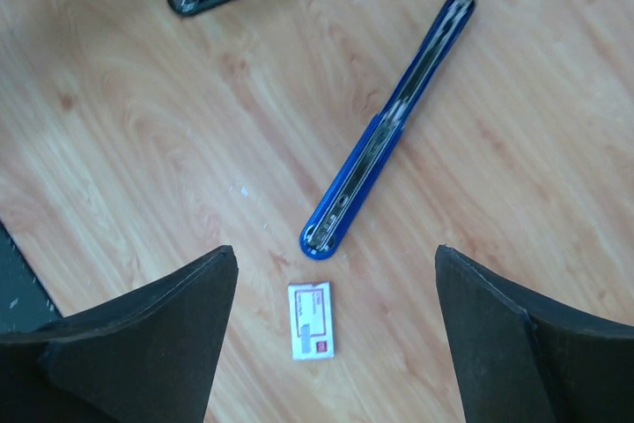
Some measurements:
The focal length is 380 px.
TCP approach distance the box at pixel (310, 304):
7.5 centimetres.
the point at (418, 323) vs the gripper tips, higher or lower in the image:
Lower.
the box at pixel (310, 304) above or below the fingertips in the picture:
Below.
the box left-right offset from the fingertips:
Left by 1.8 centimetres.
